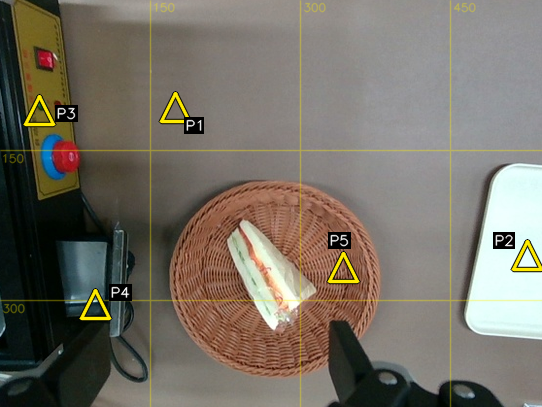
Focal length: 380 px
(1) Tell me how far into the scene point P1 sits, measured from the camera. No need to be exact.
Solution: 53 cm
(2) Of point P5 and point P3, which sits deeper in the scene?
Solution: point P5
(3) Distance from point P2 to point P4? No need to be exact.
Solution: 64 cm
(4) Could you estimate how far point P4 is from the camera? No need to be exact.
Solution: 54 cm
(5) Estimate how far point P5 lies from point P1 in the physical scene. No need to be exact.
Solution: 34 cm
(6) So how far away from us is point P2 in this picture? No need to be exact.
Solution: 56 cm
